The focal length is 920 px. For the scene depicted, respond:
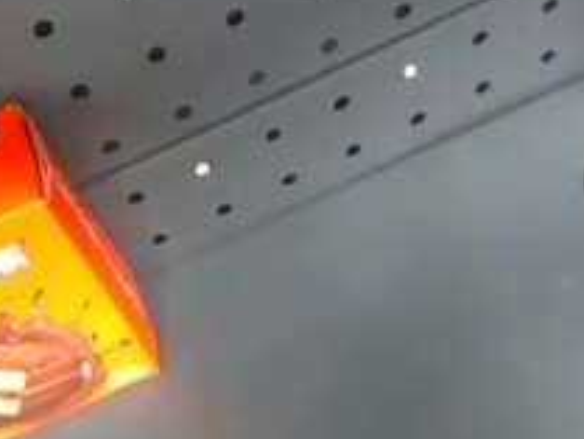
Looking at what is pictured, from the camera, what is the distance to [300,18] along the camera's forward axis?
27.5cm

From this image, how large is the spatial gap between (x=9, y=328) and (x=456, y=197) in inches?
6.26

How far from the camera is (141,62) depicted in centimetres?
26.4

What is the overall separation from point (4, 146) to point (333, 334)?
0.13m

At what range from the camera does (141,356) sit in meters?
0.29

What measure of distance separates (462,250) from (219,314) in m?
0.08

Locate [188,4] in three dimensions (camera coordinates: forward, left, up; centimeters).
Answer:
(25.6, 2.9, 6.1)

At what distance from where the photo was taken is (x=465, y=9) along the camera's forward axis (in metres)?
0.30

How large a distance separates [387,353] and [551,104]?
0.11 metres

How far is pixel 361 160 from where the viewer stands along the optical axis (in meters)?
0.33

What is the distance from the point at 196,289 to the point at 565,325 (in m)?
0.12

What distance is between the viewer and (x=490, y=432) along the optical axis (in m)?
0.28

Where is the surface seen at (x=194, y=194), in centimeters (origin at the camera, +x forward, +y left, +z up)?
(31.1, 3.3, 0.9)

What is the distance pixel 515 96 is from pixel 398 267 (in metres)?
0.08

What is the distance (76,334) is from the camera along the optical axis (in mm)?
270

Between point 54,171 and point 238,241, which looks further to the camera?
point 238,241

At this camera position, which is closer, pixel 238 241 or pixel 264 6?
pixel 264 6

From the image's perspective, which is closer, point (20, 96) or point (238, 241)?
point (20, 96)

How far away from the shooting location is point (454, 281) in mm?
309

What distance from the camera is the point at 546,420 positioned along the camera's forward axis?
0.28 m

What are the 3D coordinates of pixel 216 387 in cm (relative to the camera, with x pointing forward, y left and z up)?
(30.1, 2.5, -5.5)
